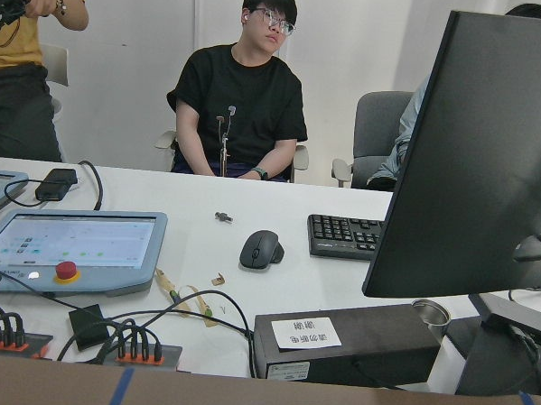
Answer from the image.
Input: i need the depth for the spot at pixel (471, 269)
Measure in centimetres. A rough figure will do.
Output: 50 centimetres
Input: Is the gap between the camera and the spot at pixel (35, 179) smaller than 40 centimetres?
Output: No
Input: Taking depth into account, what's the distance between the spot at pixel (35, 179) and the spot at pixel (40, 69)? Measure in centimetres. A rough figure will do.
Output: 73 centimetres
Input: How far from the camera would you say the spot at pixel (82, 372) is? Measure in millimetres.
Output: 407 millimetres
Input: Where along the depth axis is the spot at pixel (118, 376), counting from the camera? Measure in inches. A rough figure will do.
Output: 16 inches
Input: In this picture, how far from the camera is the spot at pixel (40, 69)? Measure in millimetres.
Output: 1434 millimetres
